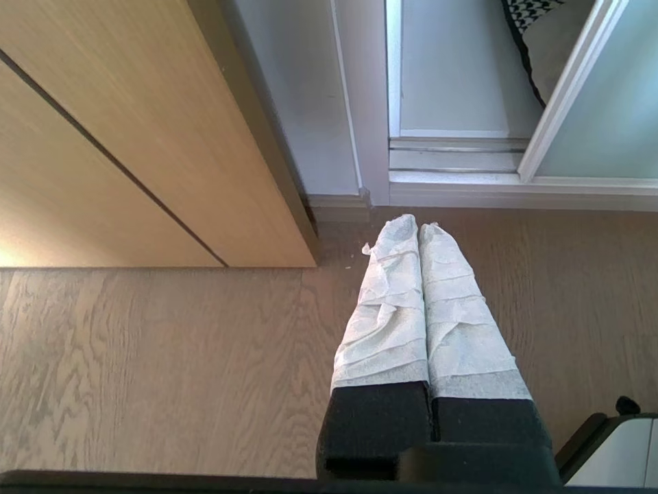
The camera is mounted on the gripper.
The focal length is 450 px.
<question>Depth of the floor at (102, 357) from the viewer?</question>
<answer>Depth: 0.791 m.</answer>
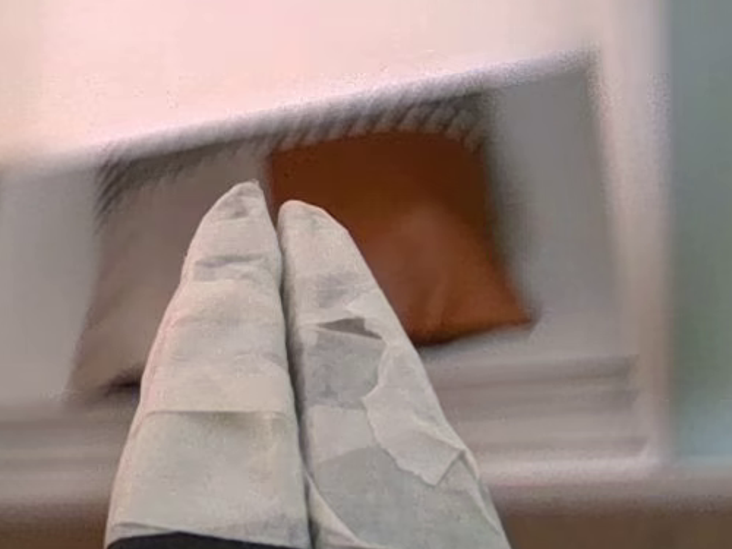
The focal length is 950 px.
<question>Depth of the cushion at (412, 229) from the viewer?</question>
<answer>Depth: 0.842 m.</answer>
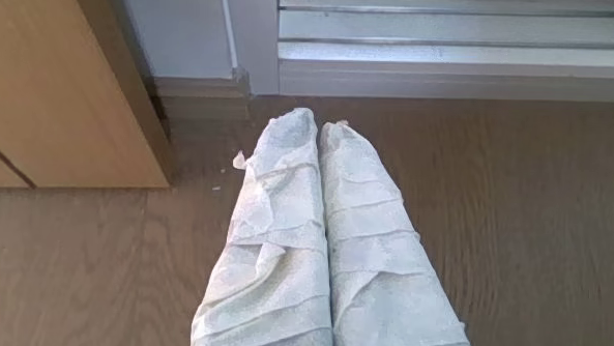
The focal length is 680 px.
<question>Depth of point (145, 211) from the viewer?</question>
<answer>Depth: 0.770 m.</answer>
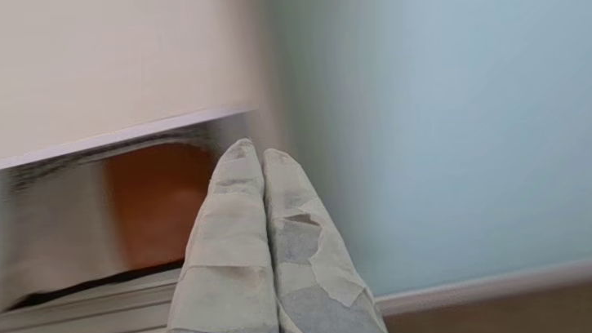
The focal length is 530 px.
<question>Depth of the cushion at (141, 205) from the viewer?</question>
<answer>Depth: 0.836 m.</answer>
